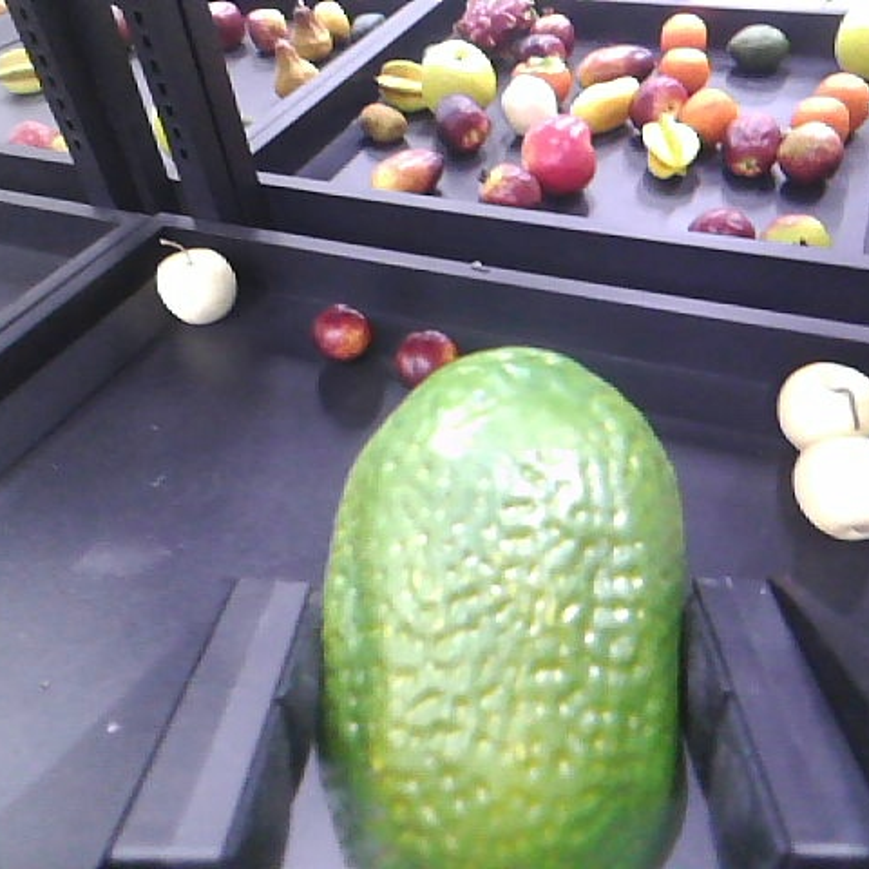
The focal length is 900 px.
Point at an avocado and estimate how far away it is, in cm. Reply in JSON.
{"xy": [502, 578], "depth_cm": 11.5}
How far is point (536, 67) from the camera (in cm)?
126.2
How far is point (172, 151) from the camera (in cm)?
96.6
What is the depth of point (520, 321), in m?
0.906
